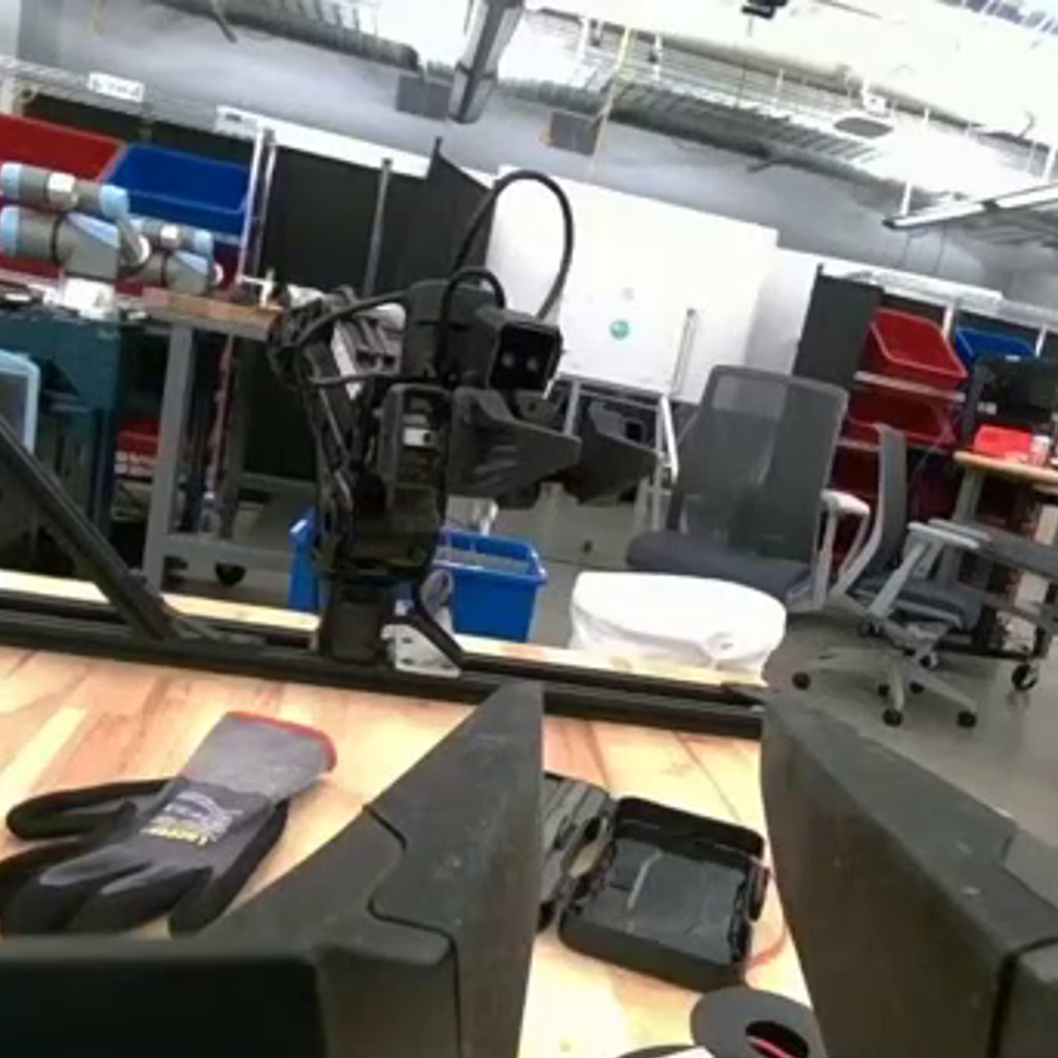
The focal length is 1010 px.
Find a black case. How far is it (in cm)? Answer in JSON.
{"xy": [666, 901], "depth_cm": 53.3}
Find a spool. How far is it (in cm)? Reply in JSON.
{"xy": [756, 1025], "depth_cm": 39.4}
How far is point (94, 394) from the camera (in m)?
2.358
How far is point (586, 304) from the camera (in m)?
4.670
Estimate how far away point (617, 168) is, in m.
5.257
